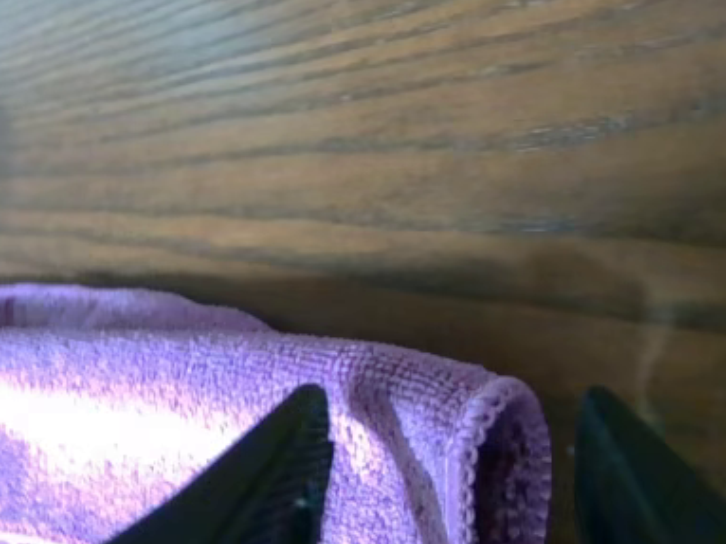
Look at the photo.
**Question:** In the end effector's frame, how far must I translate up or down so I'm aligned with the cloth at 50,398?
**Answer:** Down: 0.033 m.

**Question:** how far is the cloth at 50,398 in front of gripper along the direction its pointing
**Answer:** 0.042 m.

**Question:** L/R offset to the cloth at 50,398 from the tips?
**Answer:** Left: 0.096 m.

